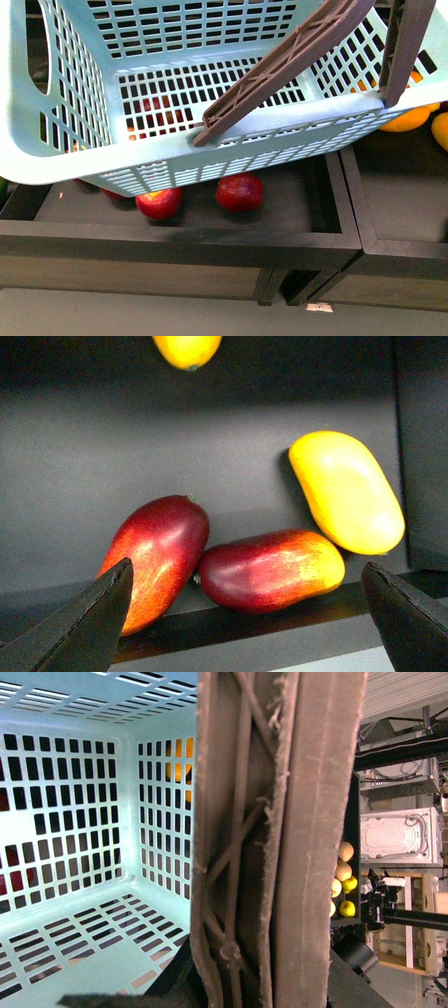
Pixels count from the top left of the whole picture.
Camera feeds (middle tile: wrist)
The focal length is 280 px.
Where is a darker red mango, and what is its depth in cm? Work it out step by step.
Location: (157, 561)
Opposite edges: (113, 538), (184, 585)
Size in pixels = sqrt((184 - 113)**2 + (585 - 538)**2) = 85 px
Real size ~ 6.3 cm
Distance from the camera = focal length * real size / size in pixels = 280 * 6.3 / 85 = 20.8 cm
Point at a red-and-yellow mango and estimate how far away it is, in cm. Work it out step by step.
Location: (269, 570)
Opposite edges: (202, 588), (340, 555)
Size in pixels = sqrt((340 - 202)**2 + (588 - 555)**2) = 142 px
Real size ~ 11.3 cm
Distance from the camera = focal length * real size / size in pixels = 280 * 11.3 / 142 = 22.3 cm
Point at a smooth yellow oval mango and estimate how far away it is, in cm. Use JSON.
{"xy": [346, 493], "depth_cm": 22.0}
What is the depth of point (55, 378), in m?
0.238
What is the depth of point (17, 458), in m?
0.230
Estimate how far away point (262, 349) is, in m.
0.268
